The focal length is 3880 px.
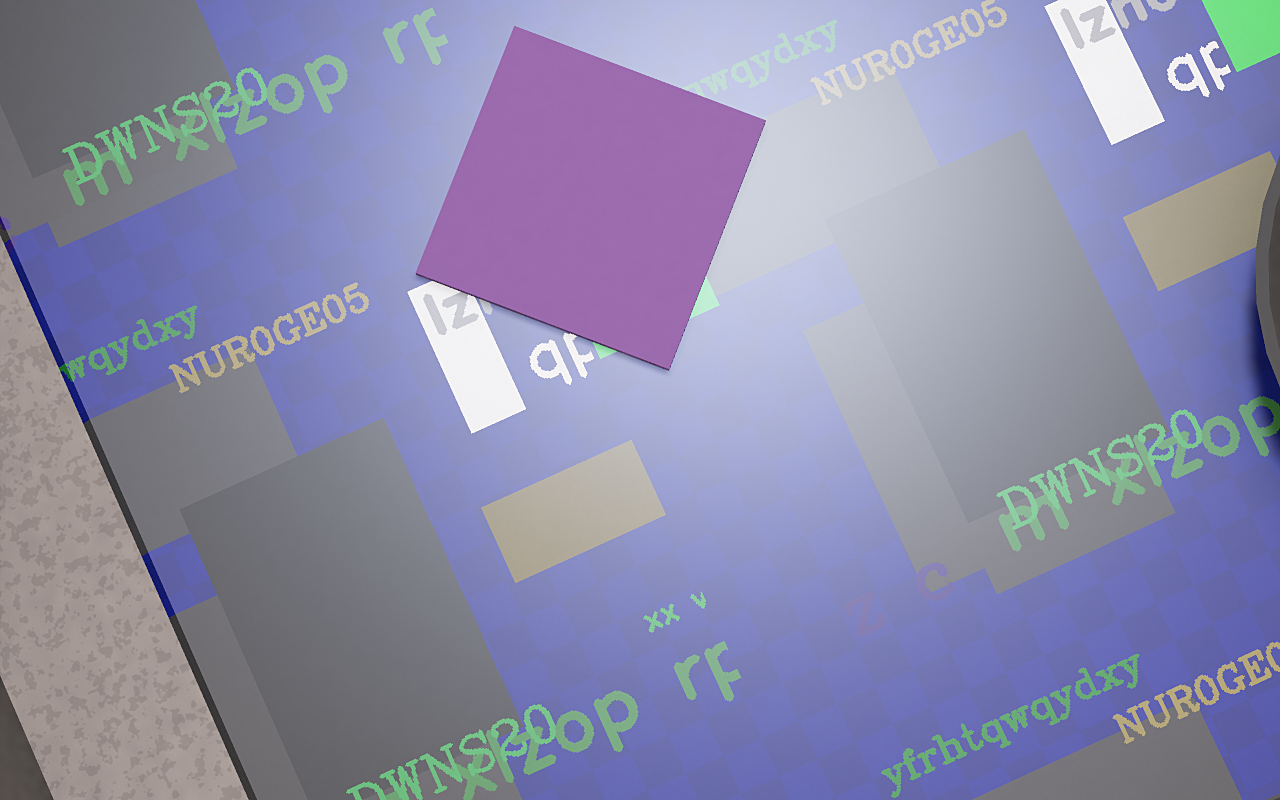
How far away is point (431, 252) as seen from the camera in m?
0.921

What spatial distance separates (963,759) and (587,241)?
151 mm

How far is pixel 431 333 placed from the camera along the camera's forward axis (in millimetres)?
921

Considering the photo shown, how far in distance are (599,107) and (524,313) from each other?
0.053m

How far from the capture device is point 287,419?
36.14 inches

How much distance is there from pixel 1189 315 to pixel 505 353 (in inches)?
6.40

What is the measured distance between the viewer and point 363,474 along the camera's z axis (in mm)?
916

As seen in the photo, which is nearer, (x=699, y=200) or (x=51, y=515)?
(x=699, y=200)

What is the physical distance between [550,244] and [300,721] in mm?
127

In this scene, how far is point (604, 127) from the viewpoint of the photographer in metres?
0.926

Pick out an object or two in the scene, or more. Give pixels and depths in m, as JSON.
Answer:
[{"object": "tile", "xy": [591, 198], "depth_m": 0.923}]

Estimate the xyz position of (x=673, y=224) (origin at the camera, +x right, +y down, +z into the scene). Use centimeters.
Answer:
(0.8, -4.2, 92.2)

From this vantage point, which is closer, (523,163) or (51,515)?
(523,163)

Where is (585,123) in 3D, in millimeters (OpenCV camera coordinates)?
(-13, -66, 926)

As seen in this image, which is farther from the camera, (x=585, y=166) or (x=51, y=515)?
(x=51, y=515)

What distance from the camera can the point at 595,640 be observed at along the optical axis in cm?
91.0

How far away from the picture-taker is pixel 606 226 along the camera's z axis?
92.2 centimetres

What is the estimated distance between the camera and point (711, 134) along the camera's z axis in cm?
92.6
